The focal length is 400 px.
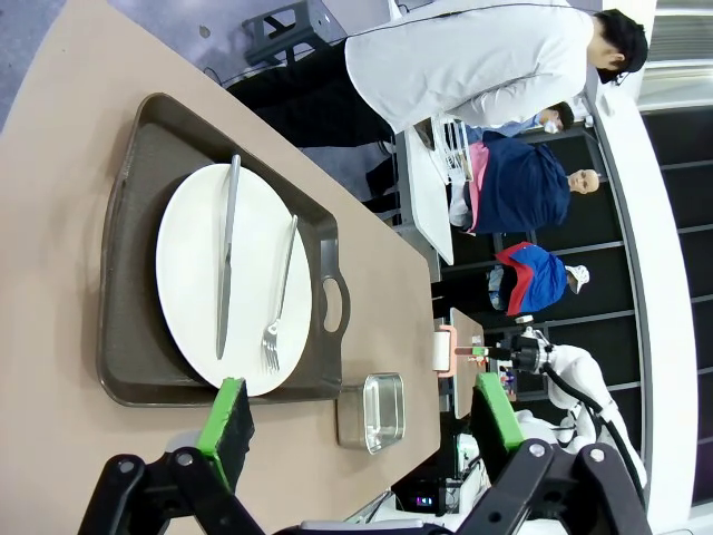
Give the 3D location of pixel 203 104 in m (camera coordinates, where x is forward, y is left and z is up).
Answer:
(0.426, 0.179, 0.200)

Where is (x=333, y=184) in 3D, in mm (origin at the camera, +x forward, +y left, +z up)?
(724, 39, 162)

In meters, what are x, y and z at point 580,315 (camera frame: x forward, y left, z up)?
(4.332, -2.713, -0.509)

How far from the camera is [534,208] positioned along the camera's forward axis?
214.2 centimetres

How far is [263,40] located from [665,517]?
591.1 cm

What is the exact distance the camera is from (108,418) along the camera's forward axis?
0.271 meters

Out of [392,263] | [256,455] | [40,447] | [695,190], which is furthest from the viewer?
[695,190]

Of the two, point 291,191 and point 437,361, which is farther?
point 437,361

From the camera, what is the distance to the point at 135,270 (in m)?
0.323

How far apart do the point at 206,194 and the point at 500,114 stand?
1011 mm

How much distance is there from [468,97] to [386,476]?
104.8 centimetres

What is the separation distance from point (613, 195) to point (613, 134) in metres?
0.808

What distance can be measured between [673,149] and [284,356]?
5.748 metres

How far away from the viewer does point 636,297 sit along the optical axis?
3.992 metres

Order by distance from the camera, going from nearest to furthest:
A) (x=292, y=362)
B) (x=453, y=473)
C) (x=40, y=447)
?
(x=40, y=447) → (x=292, y=362) → (x=453, y=473)

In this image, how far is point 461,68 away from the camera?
1.030m

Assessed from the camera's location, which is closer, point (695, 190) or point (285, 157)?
point (285, 157)

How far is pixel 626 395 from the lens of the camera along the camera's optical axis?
3848 mm

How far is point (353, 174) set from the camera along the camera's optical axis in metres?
3.280

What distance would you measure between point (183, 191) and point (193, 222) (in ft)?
0.110

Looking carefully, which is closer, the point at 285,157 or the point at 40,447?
the point at 40,447

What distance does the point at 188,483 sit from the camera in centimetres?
8.2

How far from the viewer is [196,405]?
1.062 ft
